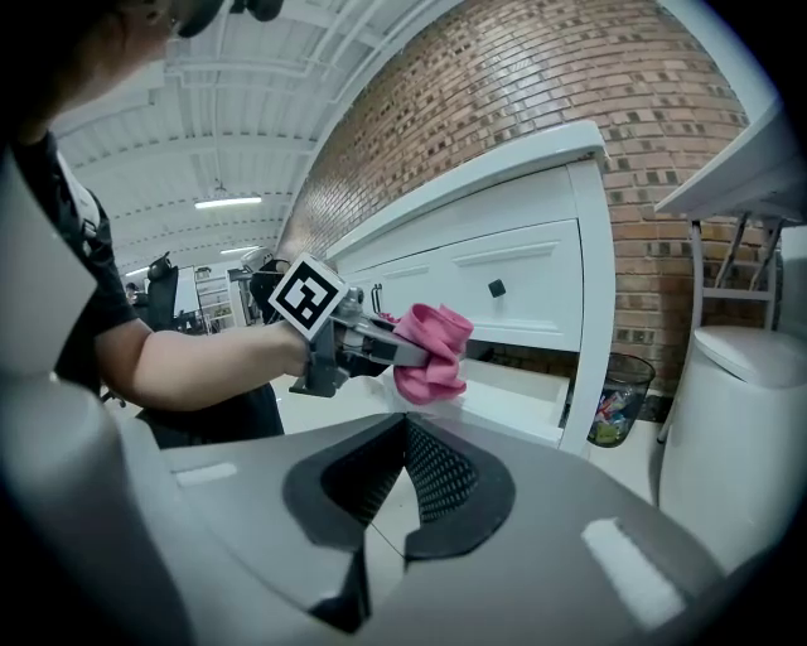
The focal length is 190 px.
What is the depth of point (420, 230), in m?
0.469
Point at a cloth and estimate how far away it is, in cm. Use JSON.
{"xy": [431, 350], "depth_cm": 20.9}
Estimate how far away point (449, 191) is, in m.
0.340
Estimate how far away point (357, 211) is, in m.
1.435
